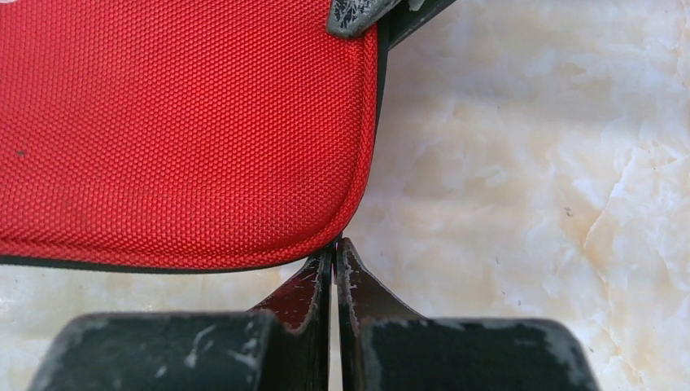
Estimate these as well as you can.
[INFO] depth offset pixel (511, 129) relative to pixel (360, 99): 10cm
[INFO] lens-to-pixel (237, 194) distance: 11cm
[INFO] camera depth of pixel (434, 75): 22cm
[INFO] pixel (244, 336) distance from lens: 3cm
